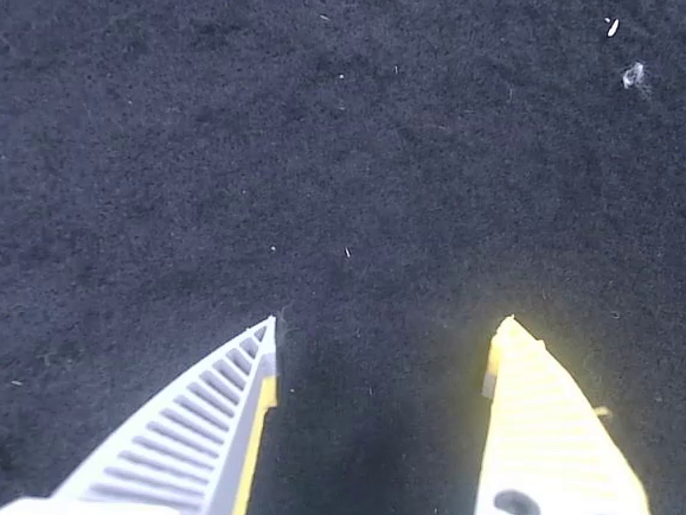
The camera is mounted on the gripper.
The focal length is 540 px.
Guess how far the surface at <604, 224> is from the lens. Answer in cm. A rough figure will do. The camera is separated from the surface at <604, 224> by 17 cm.
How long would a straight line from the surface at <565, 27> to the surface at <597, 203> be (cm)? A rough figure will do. Measured point to point, the surface at <565, 27> and the surface at <597, 203> are 6 cm apart.
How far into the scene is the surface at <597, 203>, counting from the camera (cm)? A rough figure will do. Looking through the camera, the surface at <597, 203> is about 17 cm away.
